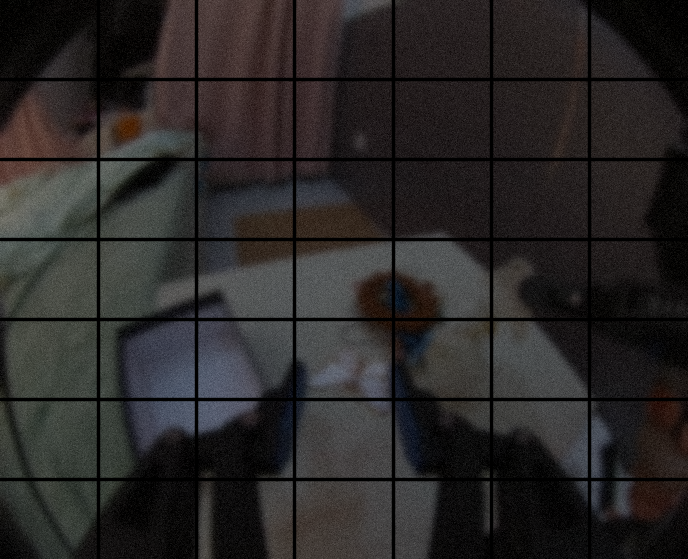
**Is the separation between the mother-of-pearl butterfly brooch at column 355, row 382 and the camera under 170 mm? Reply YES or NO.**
YES

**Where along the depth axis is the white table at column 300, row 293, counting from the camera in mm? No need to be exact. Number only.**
293

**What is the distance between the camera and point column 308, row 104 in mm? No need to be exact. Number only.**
1231

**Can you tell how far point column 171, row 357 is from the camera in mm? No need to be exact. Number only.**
207

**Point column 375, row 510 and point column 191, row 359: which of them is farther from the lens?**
point column 191, row 359

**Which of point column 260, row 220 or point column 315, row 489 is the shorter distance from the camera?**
point column 315, row 489

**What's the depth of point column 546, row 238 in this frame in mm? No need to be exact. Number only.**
516

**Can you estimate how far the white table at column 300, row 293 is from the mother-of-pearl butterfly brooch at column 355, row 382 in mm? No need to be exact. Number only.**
190

